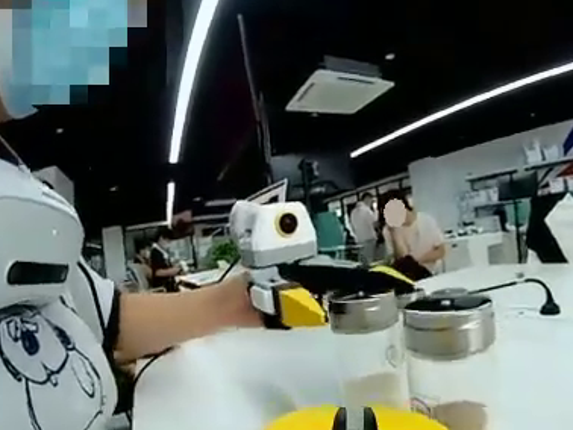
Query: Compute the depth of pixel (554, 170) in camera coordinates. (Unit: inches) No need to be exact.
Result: 149
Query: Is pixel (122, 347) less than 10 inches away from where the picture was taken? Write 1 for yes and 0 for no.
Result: 0
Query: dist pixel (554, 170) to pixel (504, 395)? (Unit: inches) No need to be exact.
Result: 214
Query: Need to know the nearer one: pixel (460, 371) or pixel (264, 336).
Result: pixel (460, 371)
